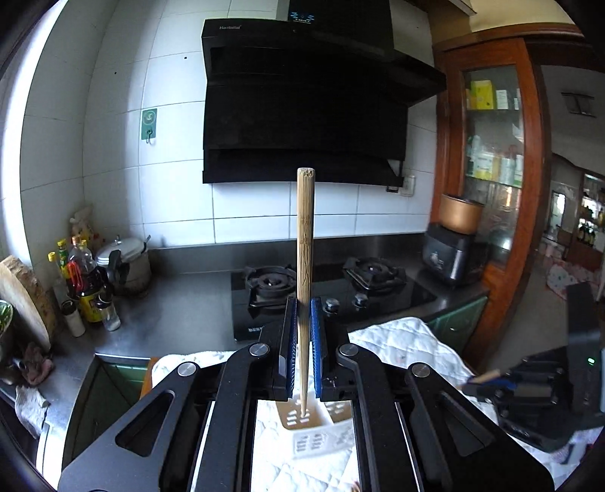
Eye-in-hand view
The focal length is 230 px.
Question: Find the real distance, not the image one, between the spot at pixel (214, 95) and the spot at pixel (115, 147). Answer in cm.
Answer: approximately 48.0 cm

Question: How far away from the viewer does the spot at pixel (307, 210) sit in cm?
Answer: approximately 10.2 cm

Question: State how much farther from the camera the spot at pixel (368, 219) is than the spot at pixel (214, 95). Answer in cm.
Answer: approximately 46.0 cm

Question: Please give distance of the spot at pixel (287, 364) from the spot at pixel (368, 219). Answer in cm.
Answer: approximately 111.0 cm

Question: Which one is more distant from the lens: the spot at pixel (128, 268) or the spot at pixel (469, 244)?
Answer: the spot at pixel (469, 244)

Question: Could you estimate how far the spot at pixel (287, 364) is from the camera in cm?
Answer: approximately 7.5 cm

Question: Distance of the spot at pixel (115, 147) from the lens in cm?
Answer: approximately 66.6 cm

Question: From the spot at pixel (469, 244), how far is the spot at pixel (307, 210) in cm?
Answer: approximately 94.9 cm

